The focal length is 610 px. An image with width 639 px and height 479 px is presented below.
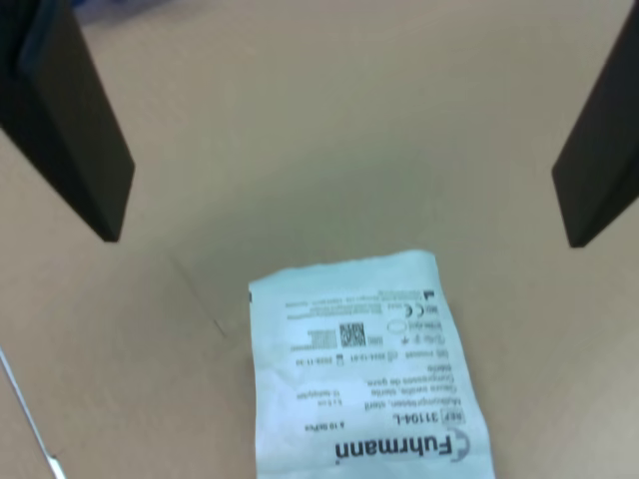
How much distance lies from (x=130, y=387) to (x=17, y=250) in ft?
0.289

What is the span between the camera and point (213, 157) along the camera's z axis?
0.306 meters

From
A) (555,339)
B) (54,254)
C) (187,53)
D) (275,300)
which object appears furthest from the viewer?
(187,53)

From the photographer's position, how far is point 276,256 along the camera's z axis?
26.8cm

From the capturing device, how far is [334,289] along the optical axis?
0.216 m

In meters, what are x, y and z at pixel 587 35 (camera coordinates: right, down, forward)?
(0.154, -0.118, 0.362)

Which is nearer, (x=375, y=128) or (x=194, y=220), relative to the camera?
(x=194, y=220)

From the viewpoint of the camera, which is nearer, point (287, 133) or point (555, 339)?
point (555, 339)

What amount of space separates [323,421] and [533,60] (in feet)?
0.824

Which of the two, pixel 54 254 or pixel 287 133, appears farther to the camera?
pixel 287 133

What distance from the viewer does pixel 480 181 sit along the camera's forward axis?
29.4 centimetres

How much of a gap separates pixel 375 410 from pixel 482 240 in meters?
0.109

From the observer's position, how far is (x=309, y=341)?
20.6 centimetres

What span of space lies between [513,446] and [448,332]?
4.8cm

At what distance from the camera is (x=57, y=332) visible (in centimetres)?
24.7

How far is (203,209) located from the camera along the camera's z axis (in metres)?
0.285

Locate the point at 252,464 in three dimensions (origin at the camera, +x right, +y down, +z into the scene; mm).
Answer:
(-24, 78, 213)

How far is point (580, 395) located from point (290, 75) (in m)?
0.219

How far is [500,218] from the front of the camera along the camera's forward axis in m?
0.280

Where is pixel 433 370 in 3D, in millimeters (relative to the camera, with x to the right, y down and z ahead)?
(36, 43, 201)

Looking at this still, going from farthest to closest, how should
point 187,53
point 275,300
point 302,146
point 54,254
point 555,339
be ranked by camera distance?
point 187,53 > point 302,146 > point 54,254 > point 555,339 > point 275,300

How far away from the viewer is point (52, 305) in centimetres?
25.4

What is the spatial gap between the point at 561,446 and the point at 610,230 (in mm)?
106
